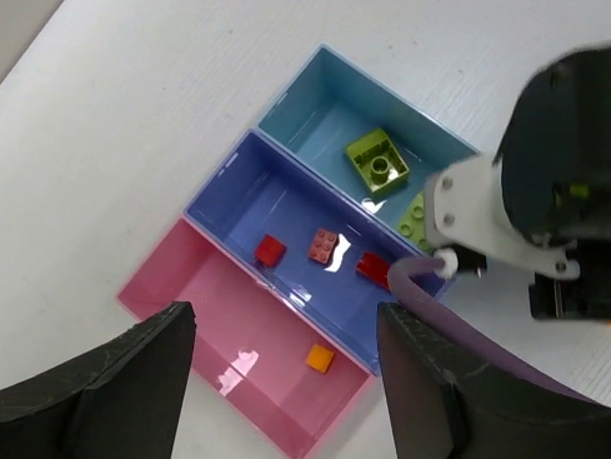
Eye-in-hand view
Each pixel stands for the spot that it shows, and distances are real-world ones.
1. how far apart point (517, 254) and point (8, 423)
~23.0 centimetres
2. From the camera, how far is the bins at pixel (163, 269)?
~34.8 centimetres
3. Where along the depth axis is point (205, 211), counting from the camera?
~35.1 centimetres
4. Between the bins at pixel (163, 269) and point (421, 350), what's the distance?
~27.8 centimetres
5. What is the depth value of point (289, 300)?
~30.8 centimetres
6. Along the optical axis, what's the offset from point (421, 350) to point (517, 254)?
~14.0 centimetres
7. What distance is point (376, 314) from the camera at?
~36.0 centimetres
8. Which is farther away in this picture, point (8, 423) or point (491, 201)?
point (491, 201)
